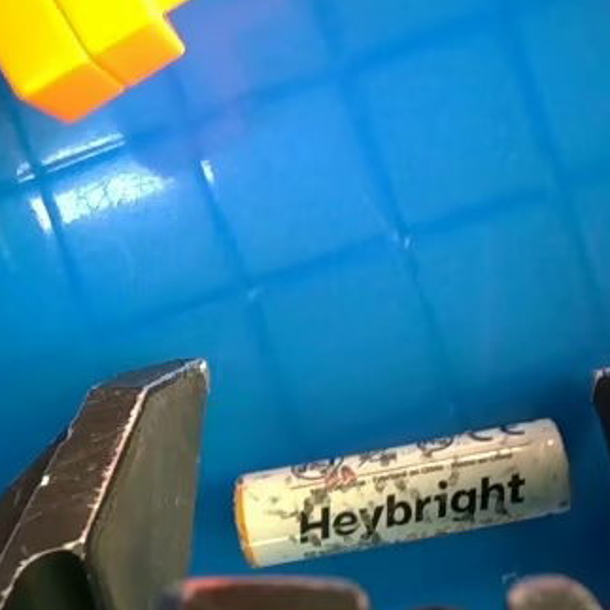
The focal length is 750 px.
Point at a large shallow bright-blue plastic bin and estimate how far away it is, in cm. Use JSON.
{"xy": [454, 165], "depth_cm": 10.6}
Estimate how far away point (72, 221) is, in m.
0.11
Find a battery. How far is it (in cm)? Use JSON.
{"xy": [486, 476], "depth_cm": 10.2}
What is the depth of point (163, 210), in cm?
10.7
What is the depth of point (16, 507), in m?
0.07
